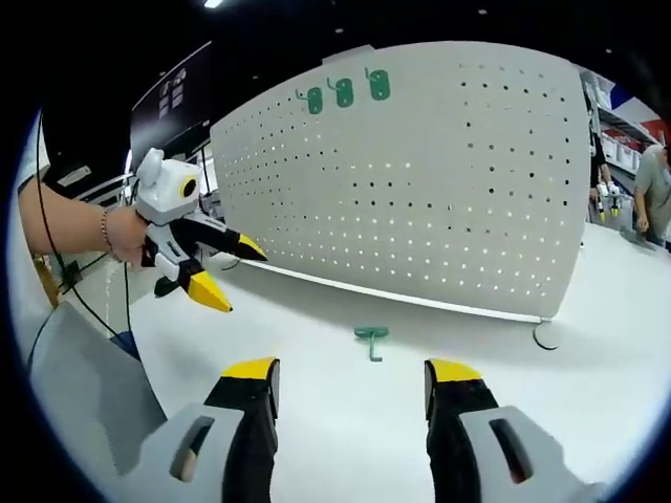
Operator: Roughly how far is the loose green hook at (371,337) from pixel (209,224) in the actual scene?
Robot: 25.7 cm
Operator: Report the point-to-point distance between the pegboard at (440,178) and pixel (325,256).
Robot: 23.0 cm
Operator: the camera and pixel (325,256) less than 50 cm apart?
Robot: yes
Operator: How far away from the viewer does pixel (375,284) sit?
Robot: 35.7 cm
Operator: Is the loose green hook at (371,337) more than 40 cm from where the picture was taken?
Robot: no
